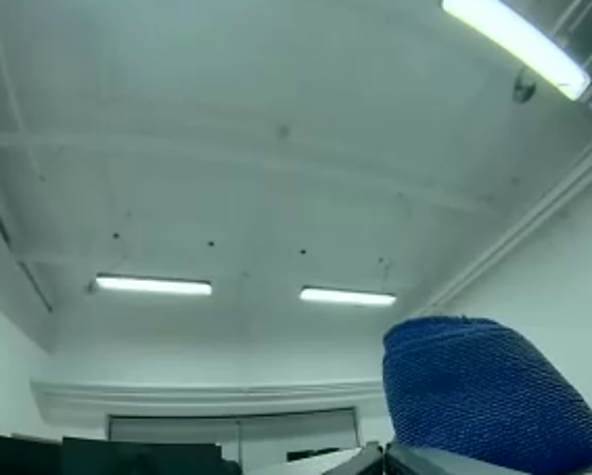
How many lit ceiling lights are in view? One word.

Three

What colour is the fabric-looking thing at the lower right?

It's dark blue.

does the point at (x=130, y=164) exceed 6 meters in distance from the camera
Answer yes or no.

No

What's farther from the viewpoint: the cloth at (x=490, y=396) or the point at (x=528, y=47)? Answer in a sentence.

Between the cloth at (x=490, y=396) and the point at (x=528, y=47), the one lying at greater depth is the point at (x=528, y=47).

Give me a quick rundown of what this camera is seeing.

The camera is pointed up at a pale ceiling with bright tube-style lights and some pipes or trim along the walls. A textured fabric-like object pokes in at the lower right, next to what look like gripper parts at the bottom edge. There's a wide panelled window or door low on the far wall, and some dark shapes at the bottom left.

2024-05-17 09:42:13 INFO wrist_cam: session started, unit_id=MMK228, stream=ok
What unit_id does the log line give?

It's MMK228

